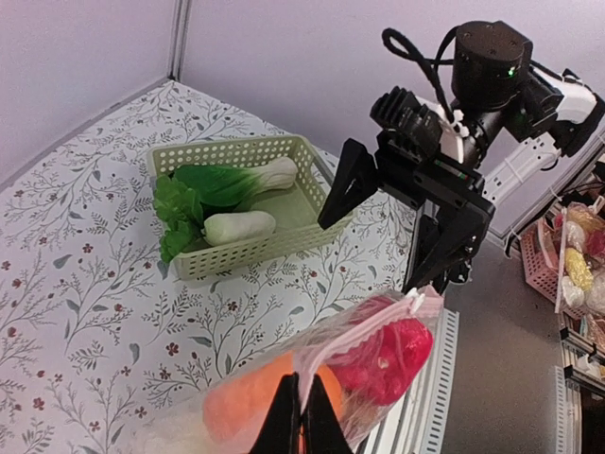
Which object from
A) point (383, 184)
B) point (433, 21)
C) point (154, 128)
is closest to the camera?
point (383, 184)

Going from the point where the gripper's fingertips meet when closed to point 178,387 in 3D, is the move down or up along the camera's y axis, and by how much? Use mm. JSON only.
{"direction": "down", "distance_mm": 149}

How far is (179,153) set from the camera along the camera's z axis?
49.0 cm

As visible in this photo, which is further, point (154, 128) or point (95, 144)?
point (154, 128)

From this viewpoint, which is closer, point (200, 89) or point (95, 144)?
point (95, 144)

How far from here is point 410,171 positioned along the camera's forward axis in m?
0.270

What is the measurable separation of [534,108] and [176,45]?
82.2 cm

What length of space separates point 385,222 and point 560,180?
0.465 metres

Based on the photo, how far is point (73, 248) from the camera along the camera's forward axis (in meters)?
0.399

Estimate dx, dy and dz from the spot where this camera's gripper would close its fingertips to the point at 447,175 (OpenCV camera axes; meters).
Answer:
(0.113, -0.088, 0.134)

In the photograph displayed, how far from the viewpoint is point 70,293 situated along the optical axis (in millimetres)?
359

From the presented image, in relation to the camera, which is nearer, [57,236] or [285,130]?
[57,236]

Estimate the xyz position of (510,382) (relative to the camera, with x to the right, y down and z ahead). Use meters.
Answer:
(0.408, 0.309, 0.477)

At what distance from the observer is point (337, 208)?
0.280 meters

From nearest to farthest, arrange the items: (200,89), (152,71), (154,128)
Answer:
(154,128) → (152,71) → (200,89)

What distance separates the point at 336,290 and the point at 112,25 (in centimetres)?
67.7

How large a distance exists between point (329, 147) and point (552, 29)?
1.956ft

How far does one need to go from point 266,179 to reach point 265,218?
0.087m

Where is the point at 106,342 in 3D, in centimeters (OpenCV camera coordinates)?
(-24.6, 15.3, 34.0)

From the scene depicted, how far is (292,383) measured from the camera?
0.084 meters

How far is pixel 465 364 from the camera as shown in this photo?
0.479 m

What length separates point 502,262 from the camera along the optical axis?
2.279 feet

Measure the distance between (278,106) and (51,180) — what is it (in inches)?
21.54

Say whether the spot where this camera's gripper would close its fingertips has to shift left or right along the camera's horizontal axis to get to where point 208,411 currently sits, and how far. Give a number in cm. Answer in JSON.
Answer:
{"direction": "left", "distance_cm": 4.9}

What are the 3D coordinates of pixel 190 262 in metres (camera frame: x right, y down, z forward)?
(-0.138, 0.051, 0.392)

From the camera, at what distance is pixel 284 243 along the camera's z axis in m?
0.474

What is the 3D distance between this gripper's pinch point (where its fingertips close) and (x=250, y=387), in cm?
6.1
